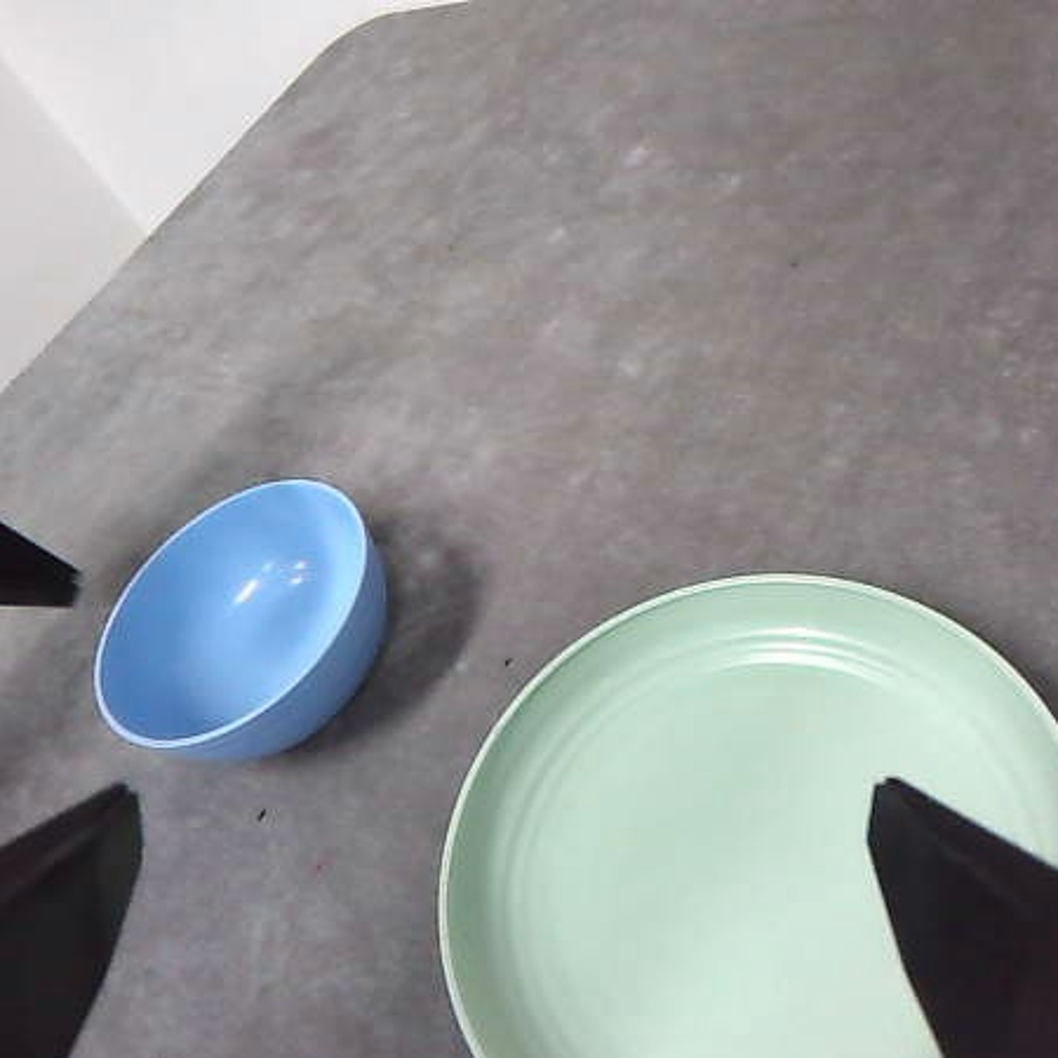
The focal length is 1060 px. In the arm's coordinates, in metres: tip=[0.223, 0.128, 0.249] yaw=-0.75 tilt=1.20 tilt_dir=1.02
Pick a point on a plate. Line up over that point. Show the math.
Plate: at (769, 847)
Going straight down, the gripper lands: below the image
Offset right in the image ~ -0.012 m
Offset up in the image ~ 0.109 m
Image right, in the arm's axes = (cos(yaw), sin(yaw)) = (cos(-0.75), sin(-0.75)) = (0.732, -0.682)
Image up, in the arm's axes = (-sin(yaw), cos(yaw)) = (0.682, 0.732)
Move = offset right * image right + offset up * image up = -0.012 * (0.732, -0.682) + 0.109 * (0.682, 0.732) = (0.066, 0.088) m
Target = tip + move = (0.223, 0.128) + (0.066, 0.088) = (0.289, 0.216) m
Length of the move = sqrt(0.066**2 + 0.088**2) = 0.110 m
Lined up before the move (within 0.02 m)? 0.110 >= 0.02, so no
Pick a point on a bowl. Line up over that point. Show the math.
Bowl: at (243, 614)
Going straight down, the gripper lands: below the image
Offset right in the image ~ -0.234 m
Offset up in the image ~ 0.270 m
Image right, in the arm's axes = (cos(yaw), sin(yaw)) = (cos(-0.75), sin(-0.75)) = (0.732, -0.682)
Image up, in the arm's axes = (-sin(yaw), cos(yaw)) = (0.682, 0.732)
Move = offset right * image right + offset up * image up = -0.234 * (0.732, -0.682) + 0.270 * (0.682, 0.732) = (0.013, 0.357) m
Target = tip + move = (0.223, 0.128) + (0.013, 0.357) = (0.236, 0.485) m
Length of the move = sqrt(0.013**2 + 0.357**2) = 0.357 m
Lined up before the move (within 0.02 m)? 0.357 >= 0.02, so no
